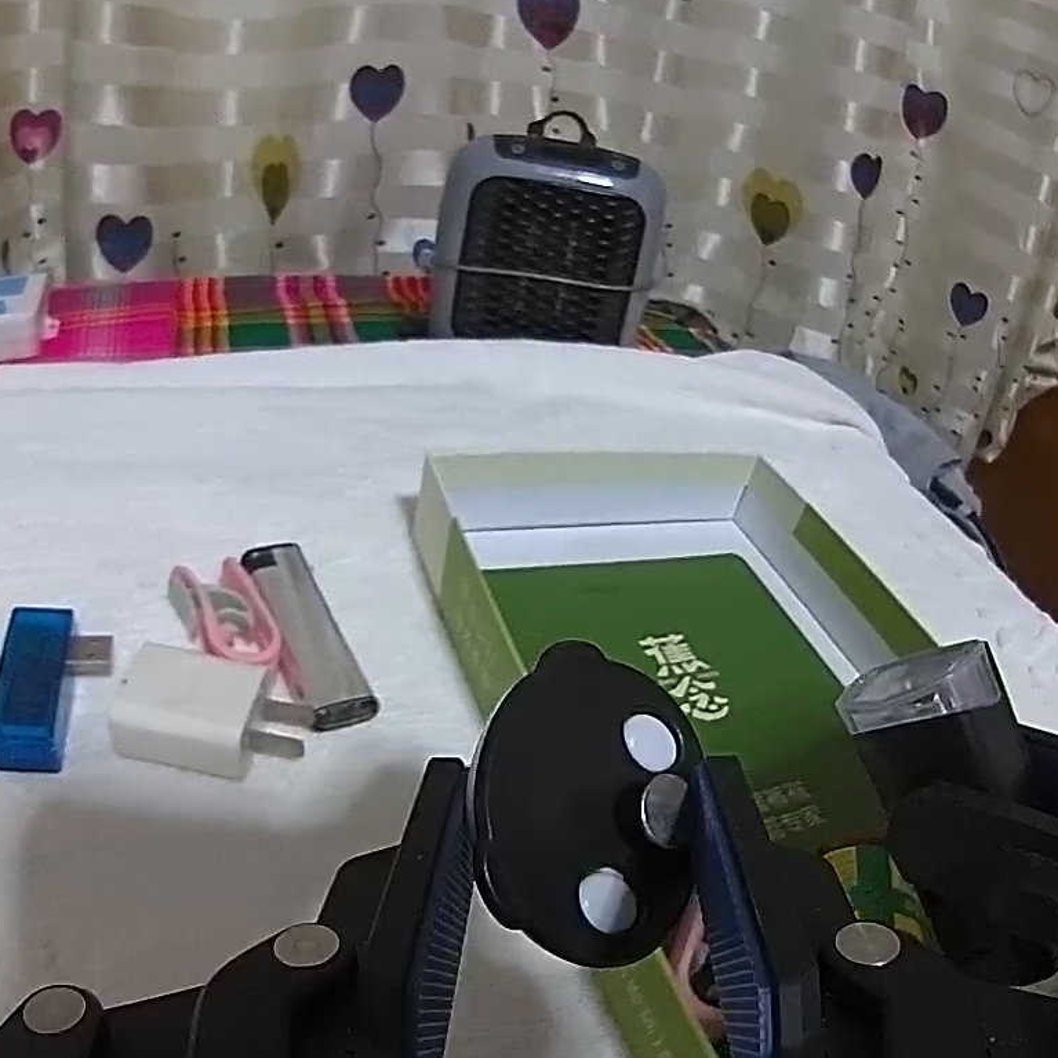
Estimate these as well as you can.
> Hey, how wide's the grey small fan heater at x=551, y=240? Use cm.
11.8
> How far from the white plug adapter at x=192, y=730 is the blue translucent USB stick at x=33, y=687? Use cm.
5.2
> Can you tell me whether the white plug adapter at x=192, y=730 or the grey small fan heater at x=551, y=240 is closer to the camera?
white plug adapter
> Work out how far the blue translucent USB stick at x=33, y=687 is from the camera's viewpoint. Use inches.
7.9
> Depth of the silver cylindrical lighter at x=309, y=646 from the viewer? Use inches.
9.9
